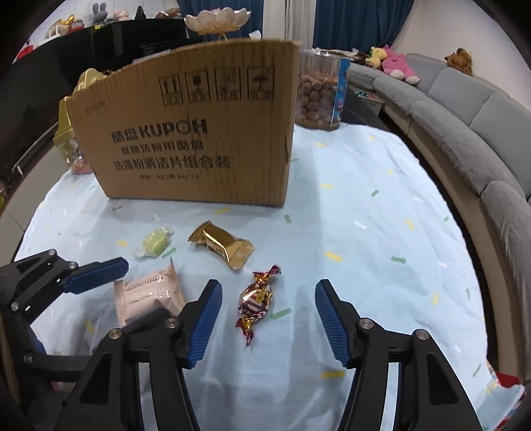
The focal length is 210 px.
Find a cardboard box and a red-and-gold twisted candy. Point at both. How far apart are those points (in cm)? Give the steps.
Cardboard box: at (199, 133), depth ≈ 13.9 cm
Red-and-gold twisted candy: at (256, 300), depth ≈ 13.2 cm
Gap across the image ≈ 13.0 cm
Depth gap = 13.9 − 13.2 = 0.7 cm
Distance = √(gap across the image² + depth gap²) = √(13.0² + 0.7²) = 13.0 cm
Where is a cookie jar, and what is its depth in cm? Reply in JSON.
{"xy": [320, 93], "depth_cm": 27.1}
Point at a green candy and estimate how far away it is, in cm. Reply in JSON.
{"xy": [155, 244], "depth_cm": 16.6}
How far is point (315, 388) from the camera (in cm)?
10.4
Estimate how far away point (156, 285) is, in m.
0.123
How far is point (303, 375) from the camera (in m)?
0.110
